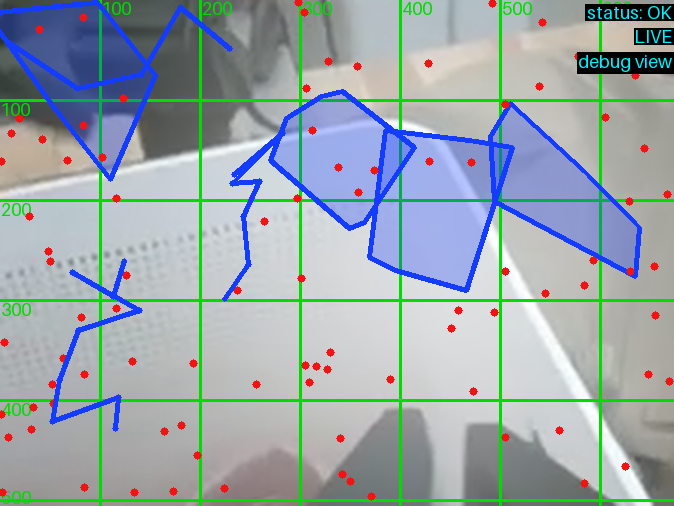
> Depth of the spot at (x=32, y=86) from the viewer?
39.3 centimeters.
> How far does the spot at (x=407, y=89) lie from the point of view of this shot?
75.1 centimeters.
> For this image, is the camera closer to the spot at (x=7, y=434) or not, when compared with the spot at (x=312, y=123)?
Yes.
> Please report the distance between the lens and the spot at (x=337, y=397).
36.1 centimeters.
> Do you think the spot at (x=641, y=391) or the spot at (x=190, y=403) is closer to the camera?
The spot at (x=190, y=403).
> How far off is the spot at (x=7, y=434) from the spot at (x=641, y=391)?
24.8 centimeters.
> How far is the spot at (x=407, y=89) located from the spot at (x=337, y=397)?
43.1 centimeters.
